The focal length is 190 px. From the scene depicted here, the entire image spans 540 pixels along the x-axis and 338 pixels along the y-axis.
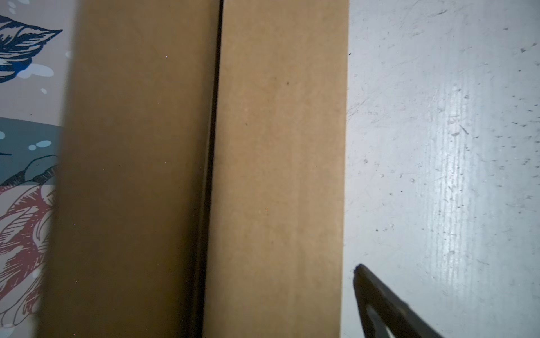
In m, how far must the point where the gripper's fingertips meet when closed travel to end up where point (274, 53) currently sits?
0.10

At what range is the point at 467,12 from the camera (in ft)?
0.65

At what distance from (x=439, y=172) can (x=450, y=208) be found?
34 mm

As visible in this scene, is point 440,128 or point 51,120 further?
point 51,120

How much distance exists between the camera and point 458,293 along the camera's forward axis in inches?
7.29

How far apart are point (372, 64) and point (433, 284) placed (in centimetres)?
22.7

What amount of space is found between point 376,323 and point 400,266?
6.19 inches

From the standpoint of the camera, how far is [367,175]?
0.21 metres

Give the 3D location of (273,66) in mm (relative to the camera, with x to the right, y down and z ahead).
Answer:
(2, -38, 78)

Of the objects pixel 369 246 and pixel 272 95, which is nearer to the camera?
pixel 272 95

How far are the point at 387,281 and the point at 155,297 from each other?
0.740 ft

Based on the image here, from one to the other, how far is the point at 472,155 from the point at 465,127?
27 mm

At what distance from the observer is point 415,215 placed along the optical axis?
0.20m

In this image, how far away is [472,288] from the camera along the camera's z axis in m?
0.18

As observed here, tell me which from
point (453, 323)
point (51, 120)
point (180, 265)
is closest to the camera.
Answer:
point (180, 265)

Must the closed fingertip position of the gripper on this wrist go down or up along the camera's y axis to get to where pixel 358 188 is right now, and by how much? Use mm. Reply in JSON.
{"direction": "up", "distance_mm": 27}

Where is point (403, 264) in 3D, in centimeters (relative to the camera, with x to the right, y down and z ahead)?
(14.1, 9.7, 19.9)

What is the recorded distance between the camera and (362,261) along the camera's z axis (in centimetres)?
20.9

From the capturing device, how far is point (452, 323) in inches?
7.28

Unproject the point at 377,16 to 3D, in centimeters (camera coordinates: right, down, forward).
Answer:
(12.7, -16.2, 22.1)

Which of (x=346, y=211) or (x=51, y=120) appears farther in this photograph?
(x=51, y=120)

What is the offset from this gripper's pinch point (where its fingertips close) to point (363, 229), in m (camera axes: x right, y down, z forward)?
(0.106, 0.016, 0.116)

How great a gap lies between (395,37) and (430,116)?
92 mm

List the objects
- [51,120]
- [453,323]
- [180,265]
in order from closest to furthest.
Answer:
[180,265], [453,323], [51,120]

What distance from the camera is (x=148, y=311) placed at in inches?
2.46

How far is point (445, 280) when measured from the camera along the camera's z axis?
0.19 m

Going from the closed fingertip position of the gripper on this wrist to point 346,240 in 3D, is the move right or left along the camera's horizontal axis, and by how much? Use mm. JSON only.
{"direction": "right", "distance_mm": 89}
